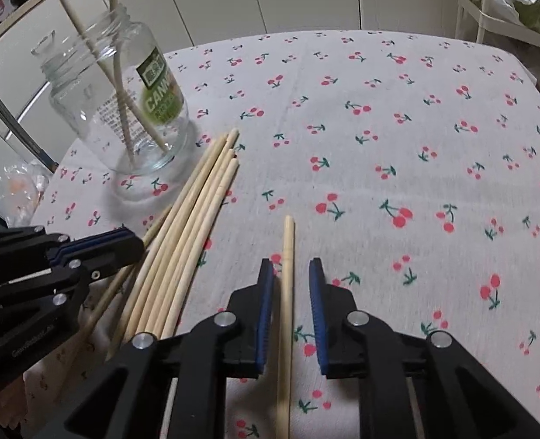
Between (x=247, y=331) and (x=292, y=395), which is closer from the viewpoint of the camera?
(x=247, y=331)

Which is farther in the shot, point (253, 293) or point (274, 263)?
point (274, 263)

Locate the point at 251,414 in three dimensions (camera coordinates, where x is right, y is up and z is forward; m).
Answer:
(-0.011, -0.094, 0.104)

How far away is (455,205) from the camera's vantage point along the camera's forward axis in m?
0.123

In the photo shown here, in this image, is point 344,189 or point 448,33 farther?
point 448,33

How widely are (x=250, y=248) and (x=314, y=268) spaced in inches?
1.64

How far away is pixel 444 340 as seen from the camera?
6.2 centimetres

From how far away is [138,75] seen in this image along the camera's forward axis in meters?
0.129

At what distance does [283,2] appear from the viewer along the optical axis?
29.46 inches

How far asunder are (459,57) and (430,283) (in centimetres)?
21.4

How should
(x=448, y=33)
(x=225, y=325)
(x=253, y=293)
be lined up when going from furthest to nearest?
1. (x=448, y=33)
2. (x=253, y=293)
3. (x=225, y=325)

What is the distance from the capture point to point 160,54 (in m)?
0.142

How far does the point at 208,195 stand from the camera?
0.549 ft

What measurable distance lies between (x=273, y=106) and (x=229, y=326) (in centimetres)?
16.6

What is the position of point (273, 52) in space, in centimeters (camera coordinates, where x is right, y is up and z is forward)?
(0.1, 16.6, 23.1)

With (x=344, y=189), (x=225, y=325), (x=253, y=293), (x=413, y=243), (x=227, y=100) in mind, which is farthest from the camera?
(x=227, y=100)

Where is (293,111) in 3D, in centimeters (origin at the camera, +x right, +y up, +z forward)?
(1.6, 7.9, 18.5)

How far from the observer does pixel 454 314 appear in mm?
100

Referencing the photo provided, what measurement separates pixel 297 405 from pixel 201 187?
14.1 centimetres

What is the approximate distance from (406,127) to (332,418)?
0.174 m

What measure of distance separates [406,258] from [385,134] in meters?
0.082

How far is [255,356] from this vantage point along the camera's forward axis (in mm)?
71

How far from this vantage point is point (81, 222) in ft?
0.628
